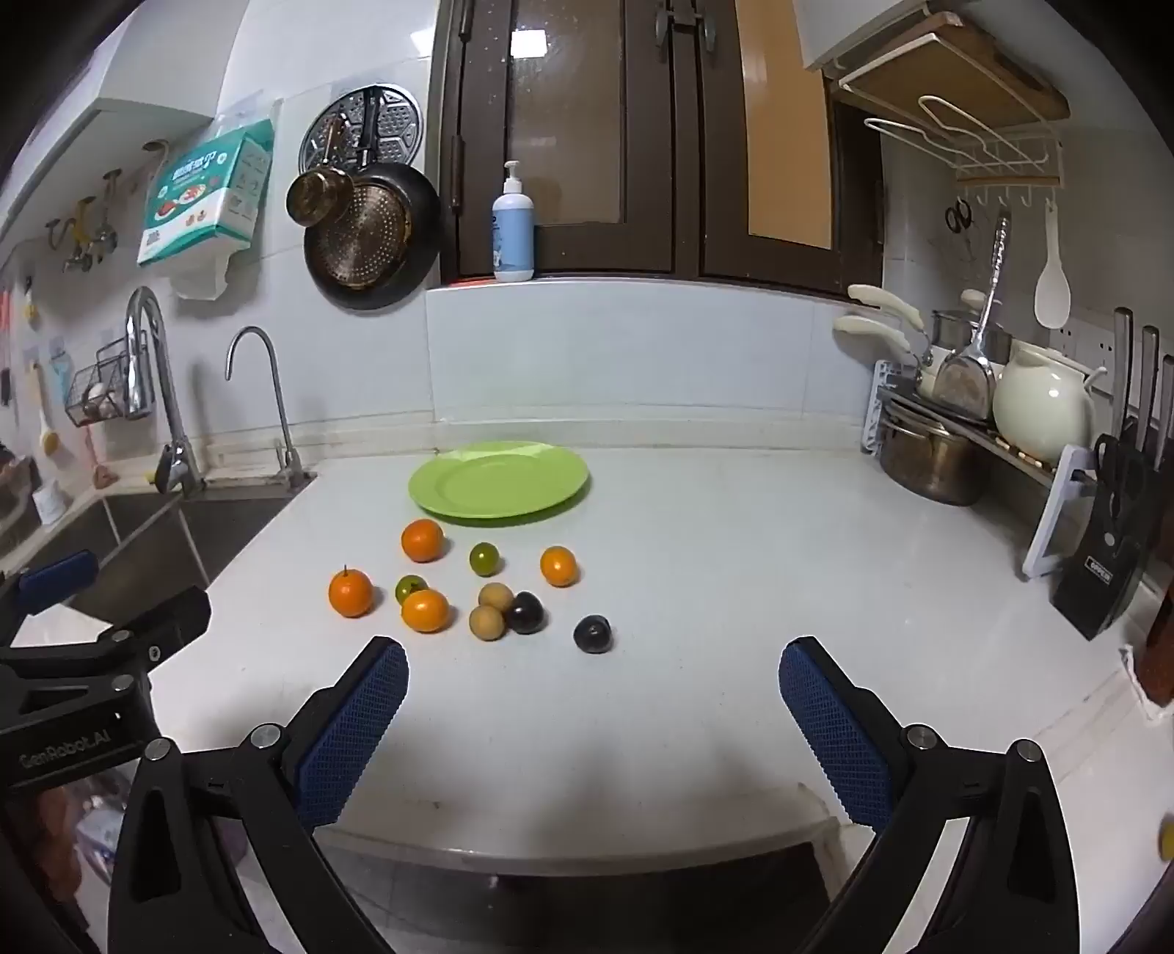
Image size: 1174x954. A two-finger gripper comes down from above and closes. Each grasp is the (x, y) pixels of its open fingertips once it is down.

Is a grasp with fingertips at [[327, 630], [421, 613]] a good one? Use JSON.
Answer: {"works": false, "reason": "misses"}

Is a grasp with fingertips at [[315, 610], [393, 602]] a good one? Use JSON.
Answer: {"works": true}

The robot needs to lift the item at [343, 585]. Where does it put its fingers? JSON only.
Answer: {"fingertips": [[311, 612], [398, 594]]}

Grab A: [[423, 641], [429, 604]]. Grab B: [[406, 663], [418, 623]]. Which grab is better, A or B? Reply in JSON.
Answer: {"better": "A", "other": "finger_hits_object"}

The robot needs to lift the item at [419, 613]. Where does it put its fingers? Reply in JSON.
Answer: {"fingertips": [[390, 625], [465, 616]]}

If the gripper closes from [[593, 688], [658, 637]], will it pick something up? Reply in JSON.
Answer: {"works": false, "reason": "misses"}

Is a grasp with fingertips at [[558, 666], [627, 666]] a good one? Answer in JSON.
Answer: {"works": false, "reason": "misses"}

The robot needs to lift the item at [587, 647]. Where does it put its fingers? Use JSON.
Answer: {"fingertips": [[559, 641], [626, 641]]}

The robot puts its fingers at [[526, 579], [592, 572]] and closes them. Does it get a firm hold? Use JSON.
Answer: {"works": true}

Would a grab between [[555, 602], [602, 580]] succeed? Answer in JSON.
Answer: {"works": false, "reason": "misses"}

